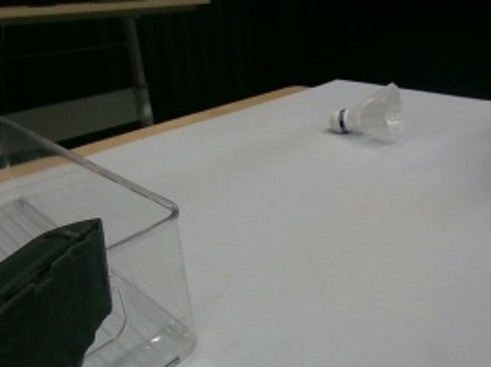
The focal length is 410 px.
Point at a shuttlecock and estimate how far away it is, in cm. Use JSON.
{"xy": [368, 114], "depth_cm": 46.0}
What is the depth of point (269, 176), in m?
0.384
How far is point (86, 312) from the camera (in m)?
0.078
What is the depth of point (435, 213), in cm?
31.5
